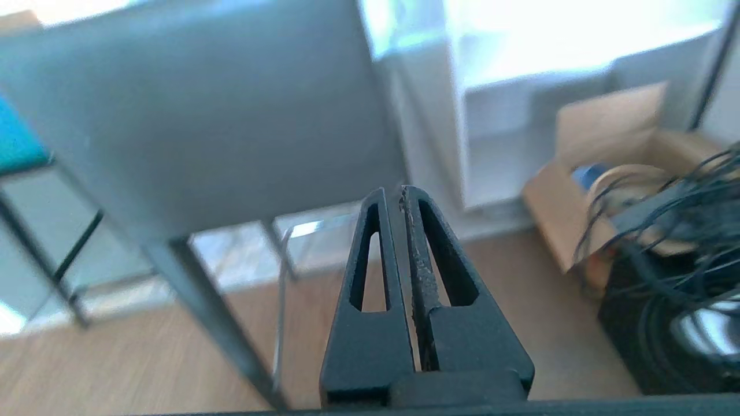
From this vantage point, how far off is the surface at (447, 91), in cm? 83.7
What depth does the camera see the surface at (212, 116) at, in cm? 38.6
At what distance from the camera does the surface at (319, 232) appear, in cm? 125.7
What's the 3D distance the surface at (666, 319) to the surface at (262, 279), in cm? 98.8
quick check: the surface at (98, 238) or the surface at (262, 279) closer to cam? surface at (262, 279)
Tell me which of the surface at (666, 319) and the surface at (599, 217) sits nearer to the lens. surface at (666, 319)
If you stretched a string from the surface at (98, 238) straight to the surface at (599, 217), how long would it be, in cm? 179.0
